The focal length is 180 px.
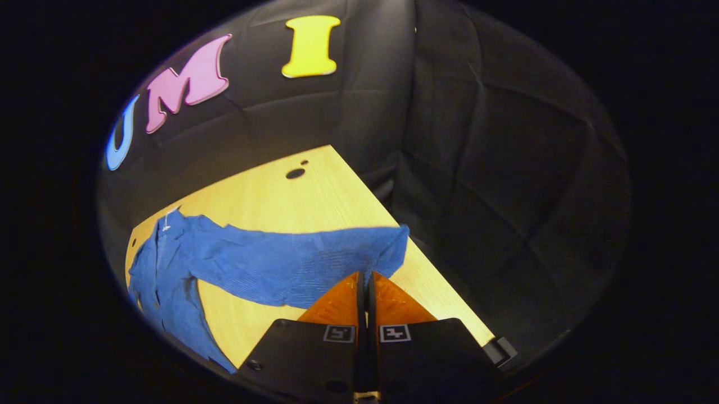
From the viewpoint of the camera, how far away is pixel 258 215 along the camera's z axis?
345 mm

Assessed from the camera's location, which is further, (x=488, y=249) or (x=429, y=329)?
(x=488, y=249)

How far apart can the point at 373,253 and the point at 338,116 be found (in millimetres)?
530

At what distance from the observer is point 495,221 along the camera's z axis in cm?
45.5

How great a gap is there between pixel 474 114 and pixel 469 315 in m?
0.558

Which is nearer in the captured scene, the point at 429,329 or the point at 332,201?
the point at 429,329

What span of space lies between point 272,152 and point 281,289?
1.676 ft

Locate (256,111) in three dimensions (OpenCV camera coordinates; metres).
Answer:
(-0.316, -0.327, 0.403)

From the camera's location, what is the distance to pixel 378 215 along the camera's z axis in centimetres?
31.5

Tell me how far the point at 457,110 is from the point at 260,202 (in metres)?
0.643

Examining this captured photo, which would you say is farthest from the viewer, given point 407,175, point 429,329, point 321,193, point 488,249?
point 407,175

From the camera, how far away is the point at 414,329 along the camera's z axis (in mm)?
62

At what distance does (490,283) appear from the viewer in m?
0.500

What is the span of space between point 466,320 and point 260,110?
701 mm

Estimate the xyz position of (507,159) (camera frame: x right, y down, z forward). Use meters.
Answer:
(0.406, -0.148, 0.355)

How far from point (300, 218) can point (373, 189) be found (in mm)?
582

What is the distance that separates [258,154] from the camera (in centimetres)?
51.4

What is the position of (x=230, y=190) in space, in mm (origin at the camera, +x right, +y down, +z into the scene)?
(-395, -57, 440)

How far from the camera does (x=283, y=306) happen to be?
192 mm

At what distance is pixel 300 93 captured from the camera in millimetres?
424

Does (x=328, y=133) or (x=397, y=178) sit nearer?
(x=328, y=133)

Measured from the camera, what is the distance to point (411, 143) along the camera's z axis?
27.07 inches

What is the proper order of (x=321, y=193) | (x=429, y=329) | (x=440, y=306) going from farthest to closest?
(x=321, y=193) > (x=440, y=306) > (x=429, y=329)
